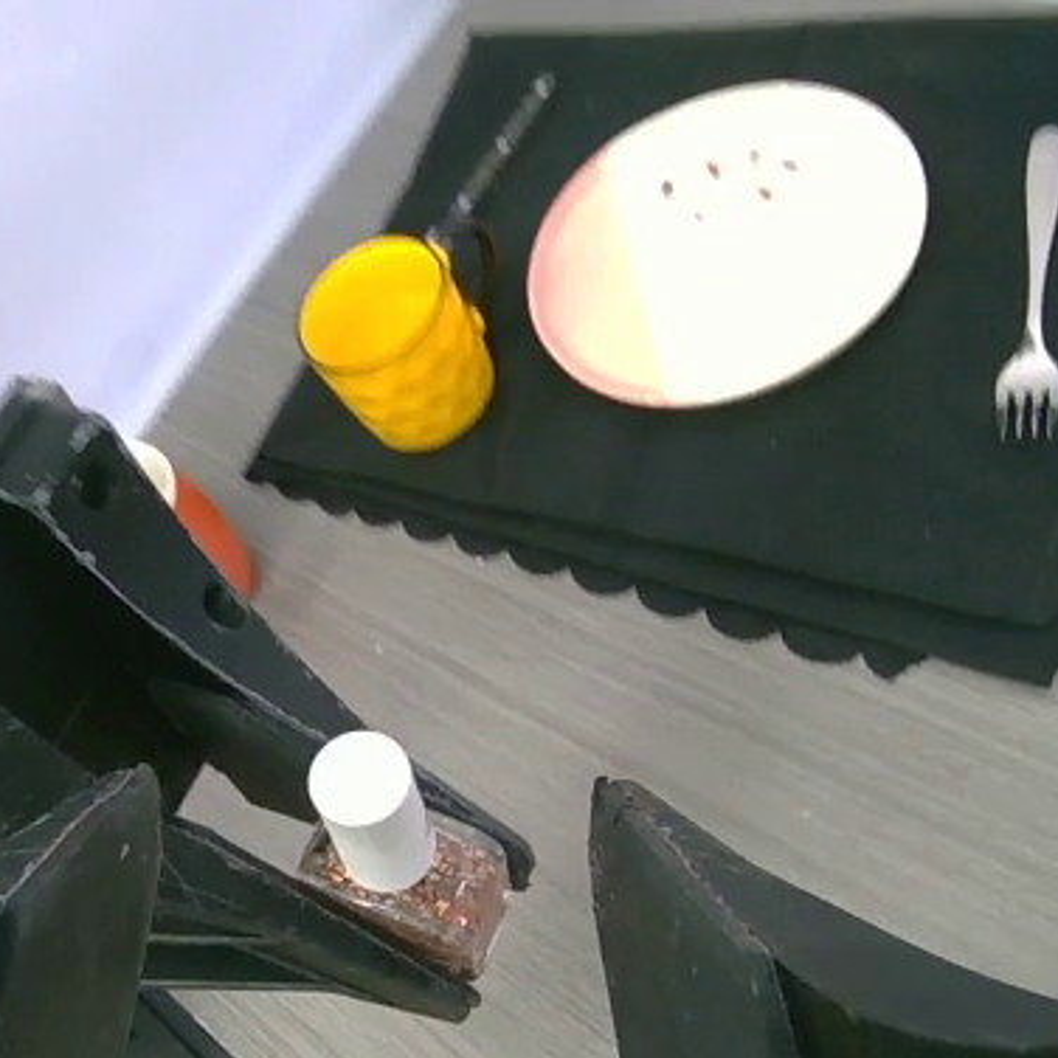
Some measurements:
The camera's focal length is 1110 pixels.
If a slot were just wide enough for the cap seen at (361, 775) to pass through, could the cup seen at (392, 330) pass through it too?
Answer: No
Counting items across the picture from one side, which side, right or left, should you count from for the cap seen at (361, 775) to be counted after the fork seen at (1031, 386)?
Answer: Right
A laser rangefinder at the camera fires one pulse that strikes both the fork seen at (1031, 386) and the cap seen at (361, 775). Does the reflection off the fork seen at (1031, 386) come back later?
Answer: Yes
Trimming the image from the bottom edge upward, which of the fork seen at (1031, 386) or the bottle seen at (398, 865) stays visible longer?
Answer: The fork
If the arm adds an item to the right end of the row formed by the bottle seen at (398, 865) and the fork seen at (1031, 386), which one does it go next to, the bottle seen at (398, 865) or the fork seen at (1031, 386)?
Answer: The fork
If the left arm grips the cap seen at (361, 775) across its width and the right arm grips the plate seen at (741, 232) the same way, which arm's gripper is open narrower, right arm or left arm?
Answer: Left arm
